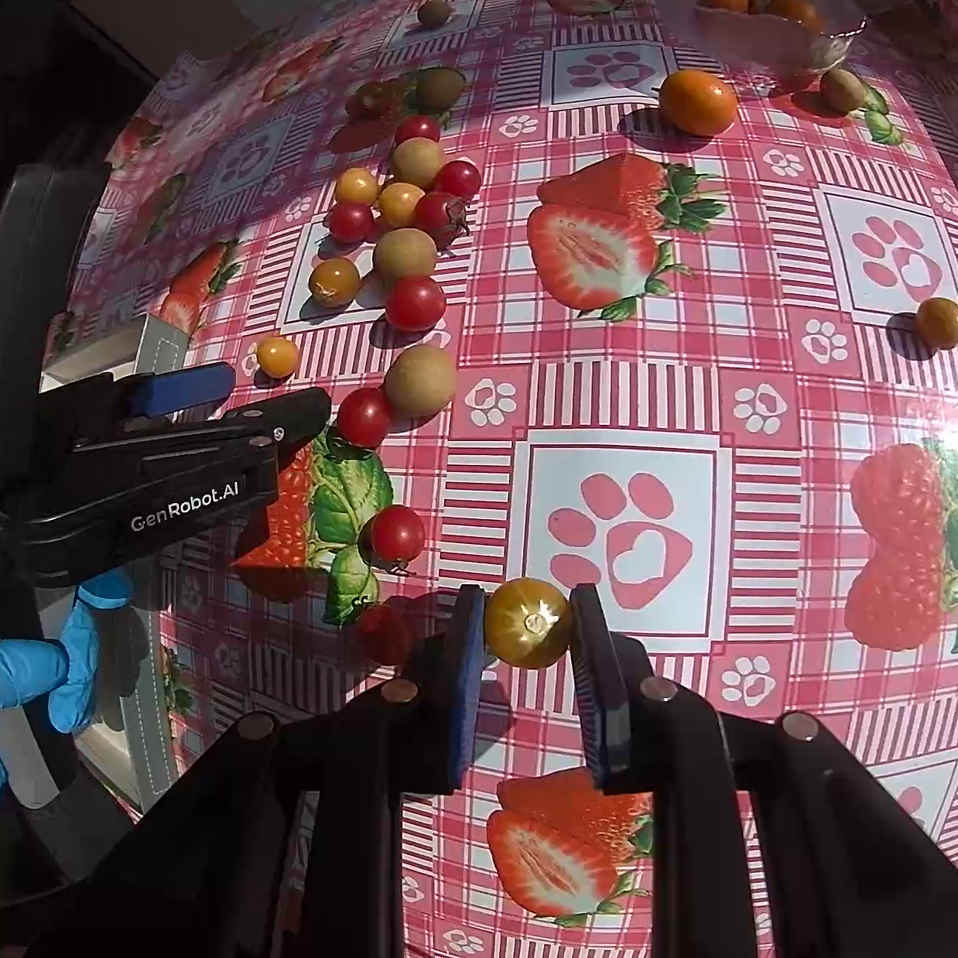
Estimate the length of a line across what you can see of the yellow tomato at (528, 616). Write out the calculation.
Real size ~ 2.3 cm
Edge pixels: (528, 578), (528, 668)
Size in the image = 668 - 578 = 90 px
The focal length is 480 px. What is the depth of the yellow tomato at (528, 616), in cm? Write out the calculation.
Distance from the camera = focal length * real size / size in the image = 480 * 2.3 / 90 = 12.3 cm
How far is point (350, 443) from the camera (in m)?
0.173
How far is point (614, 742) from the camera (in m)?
0.066
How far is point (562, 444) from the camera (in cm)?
16.7
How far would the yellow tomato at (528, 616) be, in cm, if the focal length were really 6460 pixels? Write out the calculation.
Distance from the camera = focal length * real size / size in the image = 6460 * 2.3 / 90 = 165.1 cm
